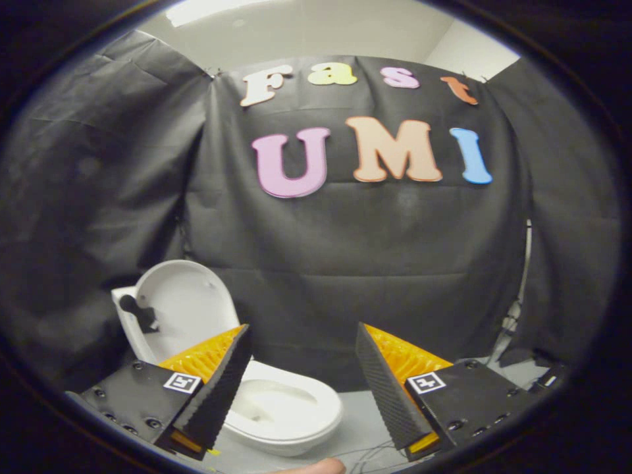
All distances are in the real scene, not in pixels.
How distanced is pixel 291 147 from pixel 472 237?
0.751 metres

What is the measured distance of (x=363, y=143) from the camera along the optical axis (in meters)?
0.667

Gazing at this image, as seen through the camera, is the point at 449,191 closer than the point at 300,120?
Yes

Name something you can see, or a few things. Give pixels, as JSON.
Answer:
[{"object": "white toilet", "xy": [286, 412]}]

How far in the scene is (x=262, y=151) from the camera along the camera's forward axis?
0.759 meters

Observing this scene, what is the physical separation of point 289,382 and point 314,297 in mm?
353

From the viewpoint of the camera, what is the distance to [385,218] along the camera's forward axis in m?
0.680

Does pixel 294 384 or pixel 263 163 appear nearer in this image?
pixel 294 384

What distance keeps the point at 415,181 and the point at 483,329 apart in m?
0.749

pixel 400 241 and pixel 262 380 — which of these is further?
pixel 400 241

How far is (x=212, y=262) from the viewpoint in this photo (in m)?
0.800

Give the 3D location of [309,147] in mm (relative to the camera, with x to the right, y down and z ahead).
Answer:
(-21, -366, 710)

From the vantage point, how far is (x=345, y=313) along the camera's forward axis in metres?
0.709

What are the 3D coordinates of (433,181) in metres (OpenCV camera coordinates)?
(0.405, -0.224, 0.644)

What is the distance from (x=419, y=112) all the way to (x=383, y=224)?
54.9 cm

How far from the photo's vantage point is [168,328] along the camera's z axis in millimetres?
407

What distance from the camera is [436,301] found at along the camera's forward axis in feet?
2.123

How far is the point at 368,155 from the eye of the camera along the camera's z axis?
0.667 metres
